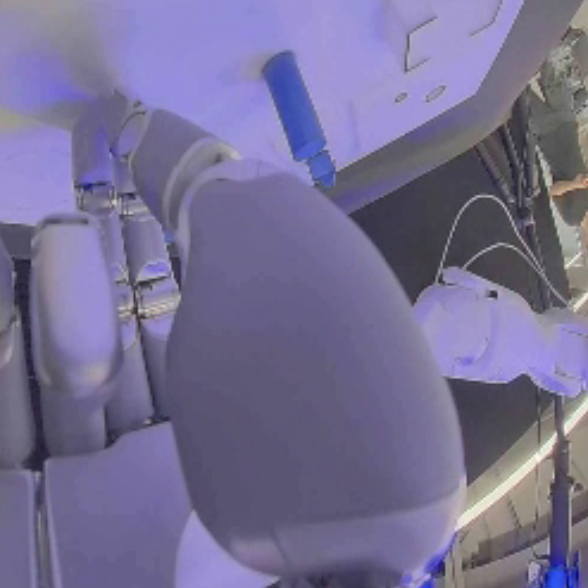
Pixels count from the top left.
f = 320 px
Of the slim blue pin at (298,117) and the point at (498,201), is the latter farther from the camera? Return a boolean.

True

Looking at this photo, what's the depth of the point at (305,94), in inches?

Depth: 5.0 in.

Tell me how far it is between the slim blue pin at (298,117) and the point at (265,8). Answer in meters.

roughly 0.039 m

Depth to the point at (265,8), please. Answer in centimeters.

I'd say 10.9 cm.

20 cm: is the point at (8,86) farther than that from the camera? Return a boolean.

False

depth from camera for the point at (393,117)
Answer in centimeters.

28.4 cm from the camera.

